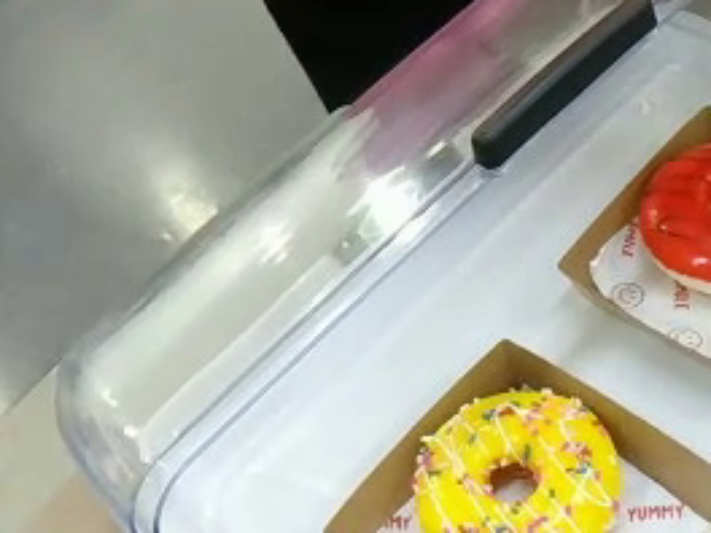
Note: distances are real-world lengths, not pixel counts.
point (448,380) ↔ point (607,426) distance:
9.3 cm.
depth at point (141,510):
30.8 cm.
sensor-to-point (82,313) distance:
197.1 cm.
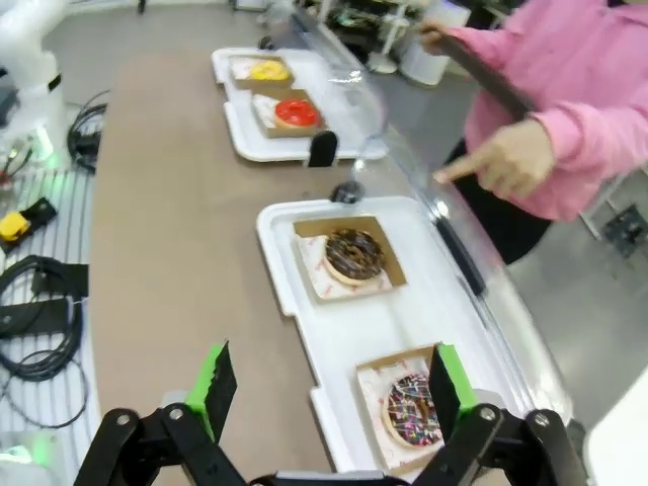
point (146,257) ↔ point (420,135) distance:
246.0 cm.
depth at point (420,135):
256.3 cm.
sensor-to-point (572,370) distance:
171.2 cm.
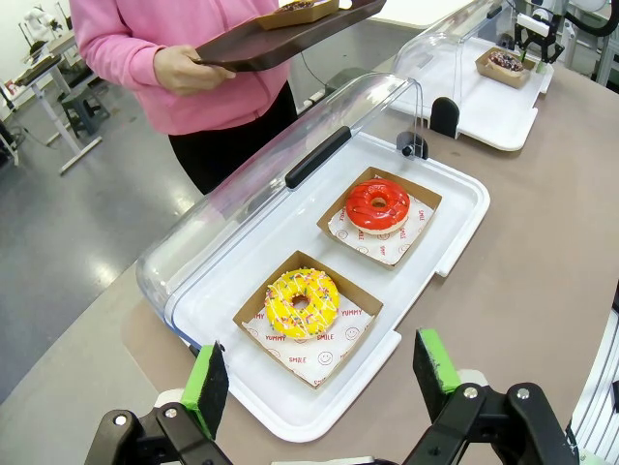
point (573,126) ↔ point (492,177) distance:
30.1 cm.
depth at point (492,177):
53.5 cm.
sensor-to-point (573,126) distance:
58.2 cm.
